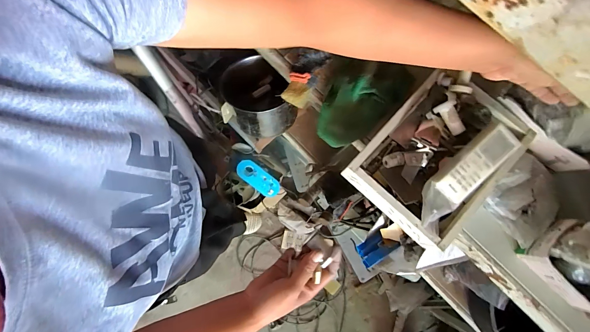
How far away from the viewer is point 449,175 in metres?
0.408

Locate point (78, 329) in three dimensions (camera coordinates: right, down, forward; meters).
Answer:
(-0.150, 0.113, 0.199)

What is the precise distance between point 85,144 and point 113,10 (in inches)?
3.38

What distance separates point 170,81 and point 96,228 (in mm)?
1062

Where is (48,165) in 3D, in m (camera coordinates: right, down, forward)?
(-0.150, 0.000, 0.176)

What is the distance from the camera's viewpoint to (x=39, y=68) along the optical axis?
158mm

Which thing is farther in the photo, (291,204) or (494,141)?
(291,204)

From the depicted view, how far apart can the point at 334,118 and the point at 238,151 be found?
76.3cm

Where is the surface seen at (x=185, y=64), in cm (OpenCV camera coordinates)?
(-31.9, -29.5, 84.1)

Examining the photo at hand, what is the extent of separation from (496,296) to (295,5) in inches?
31.23

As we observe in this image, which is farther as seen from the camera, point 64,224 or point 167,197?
point 167,197

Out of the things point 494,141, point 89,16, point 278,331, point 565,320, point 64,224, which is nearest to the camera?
point 89,16

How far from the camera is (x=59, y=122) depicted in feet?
0.584

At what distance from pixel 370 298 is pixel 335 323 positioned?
0.193 meters

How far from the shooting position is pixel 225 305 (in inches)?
15.66

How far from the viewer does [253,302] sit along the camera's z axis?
38.2cm

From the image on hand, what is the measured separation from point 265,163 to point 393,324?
0.921 meters

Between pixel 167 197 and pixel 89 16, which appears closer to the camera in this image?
pixel 89 16

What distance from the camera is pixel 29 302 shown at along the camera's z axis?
0.160 metres

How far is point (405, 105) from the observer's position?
0.445 m

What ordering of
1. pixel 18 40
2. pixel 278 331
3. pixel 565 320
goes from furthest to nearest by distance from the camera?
1. pixel 278 331
2. pixel 565 320
3. pixel 18 40

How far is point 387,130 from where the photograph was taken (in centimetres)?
44.6

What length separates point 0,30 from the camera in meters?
0.134
